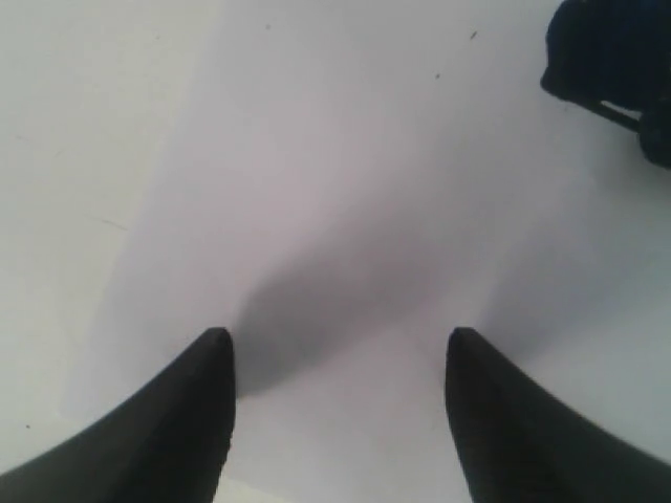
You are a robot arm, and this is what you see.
the point at x=581, y=260 → the point at x=105, y=276 length (mm) = 115
3D distance between the point at x=133, y=135 and the point at x=76, y=93 (mm) = 16
the point at x=113, y=288 depth (from camera) (mm) = 123
